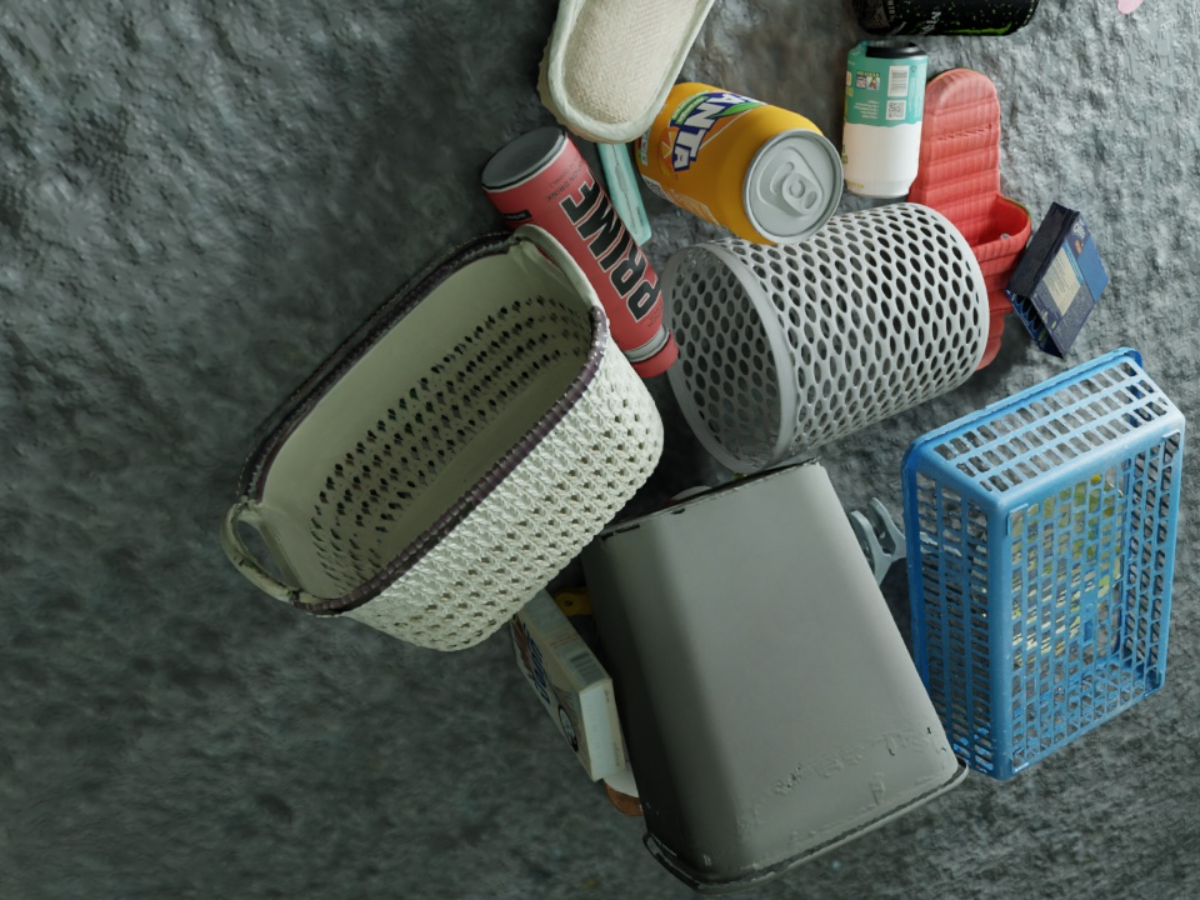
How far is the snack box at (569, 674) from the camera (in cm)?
80.9
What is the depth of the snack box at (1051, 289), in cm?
94.9
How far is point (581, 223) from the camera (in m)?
0.712
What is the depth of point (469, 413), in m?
0.619
